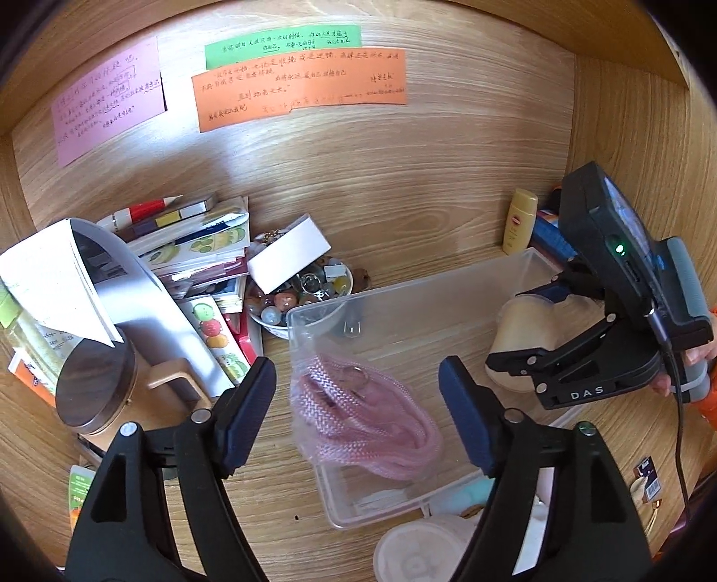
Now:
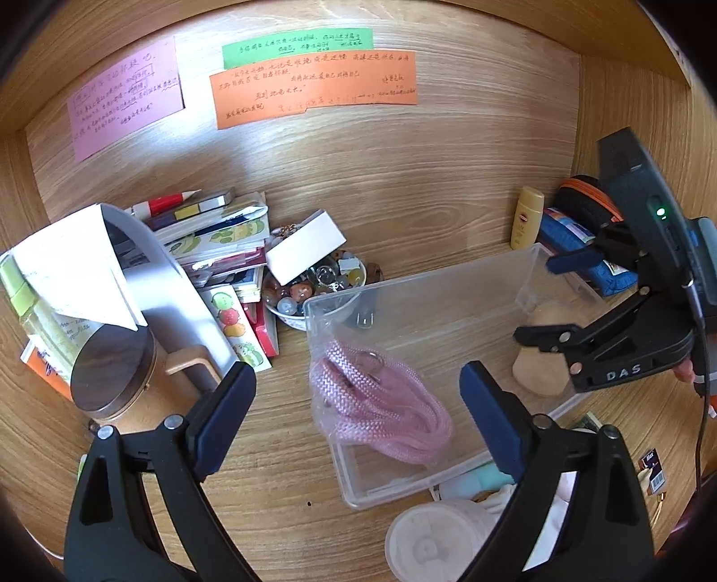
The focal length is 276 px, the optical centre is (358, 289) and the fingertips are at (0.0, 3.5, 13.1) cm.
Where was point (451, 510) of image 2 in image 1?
[440, 528]
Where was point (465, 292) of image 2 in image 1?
[455, 299]
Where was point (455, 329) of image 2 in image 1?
[444, 337]
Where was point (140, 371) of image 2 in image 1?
[120, 386]
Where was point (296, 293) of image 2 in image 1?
[280, 302]
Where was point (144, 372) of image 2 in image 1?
[125, 387]
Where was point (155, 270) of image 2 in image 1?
[132, 282]
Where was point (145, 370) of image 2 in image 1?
[126, 385]
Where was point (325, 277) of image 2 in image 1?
[310, 285]
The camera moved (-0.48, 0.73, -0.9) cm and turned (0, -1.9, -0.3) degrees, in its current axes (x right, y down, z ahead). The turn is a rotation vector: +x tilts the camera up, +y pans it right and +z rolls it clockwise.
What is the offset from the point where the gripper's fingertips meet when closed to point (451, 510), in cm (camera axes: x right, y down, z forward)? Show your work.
Same point in image 1: (440, 528)
Lens distortion: too large to triangulate
Depth ≈ 10.8 cm
Right of the camera ≈ 5.0 cm
Down from the camera ≈ 12.0 cm
Offset = (right, down, depth) - fingertips = (5.0, 12.0, 10.8) - (0.0, 3.5, 13.1) = (5.0, 8.5, -2.3) cm
Between the fingers? no
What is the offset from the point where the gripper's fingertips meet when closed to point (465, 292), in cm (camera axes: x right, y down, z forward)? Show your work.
Same point in image 1: (455, 299)
Lens distortion: small
Without the rotation = (455, 299) rotated by (0, 1.9, 0.3) degrees = (465, 300)
Shift in y = 300 - 292 = 8 px, too small to triangulate
Depth ≈ 26.1 cm
Right of the camera ≈ 10.7 cm
Down from the camera ≈ 0.3 cm
Offset = (right, down, depth) - fingertips = (10.7, 0.3, 26.1) - (0.0, 3.5, 13.1) = (10.7, -3.2, 13.0) cm
Between the fingers? no
